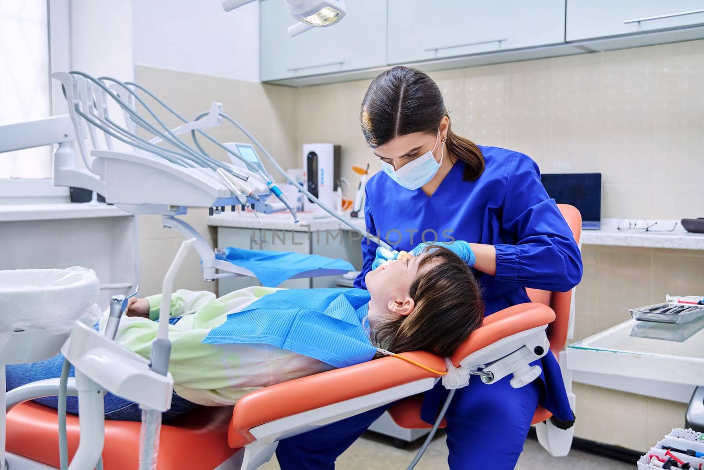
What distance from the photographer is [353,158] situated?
10.5 ft

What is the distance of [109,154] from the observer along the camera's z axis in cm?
136

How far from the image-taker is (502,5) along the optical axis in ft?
7.63

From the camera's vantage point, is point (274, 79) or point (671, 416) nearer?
point (671, 416)

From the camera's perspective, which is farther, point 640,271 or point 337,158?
point 337,158

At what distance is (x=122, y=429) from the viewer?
1015 millimetres

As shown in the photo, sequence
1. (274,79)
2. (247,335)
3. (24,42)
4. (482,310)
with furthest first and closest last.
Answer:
(274,79)
(24,42)
(482,310)
(247,335)

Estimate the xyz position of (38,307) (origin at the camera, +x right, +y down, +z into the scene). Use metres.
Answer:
(-0.42, 0.10, 0.77)

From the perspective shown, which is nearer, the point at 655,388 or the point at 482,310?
the point at 482,310

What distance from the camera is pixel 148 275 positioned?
106 inches

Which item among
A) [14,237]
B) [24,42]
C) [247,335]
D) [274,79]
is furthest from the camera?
[274,79]

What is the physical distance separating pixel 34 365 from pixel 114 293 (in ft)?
4.13

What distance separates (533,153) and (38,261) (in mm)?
2109

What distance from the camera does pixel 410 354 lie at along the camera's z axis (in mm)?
1032

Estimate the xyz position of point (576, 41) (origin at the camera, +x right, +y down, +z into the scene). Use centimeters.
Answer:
(85, -73, 219)

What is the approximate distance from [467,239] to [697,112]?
4.42 ft

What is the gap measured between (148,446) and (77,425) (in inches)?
14.9

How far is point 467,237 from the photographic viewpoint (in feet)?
4.81

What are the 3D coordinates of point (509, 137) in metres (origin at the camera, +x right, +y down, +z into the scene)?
(0.72, -0.44, 2.64)

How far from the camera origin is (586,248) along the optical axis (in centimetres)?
239

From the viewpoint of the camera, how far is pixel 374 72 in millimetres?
2914

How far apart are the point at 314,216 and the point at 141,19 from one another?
119 cm

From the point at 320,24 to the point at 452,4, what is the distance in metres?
1.46
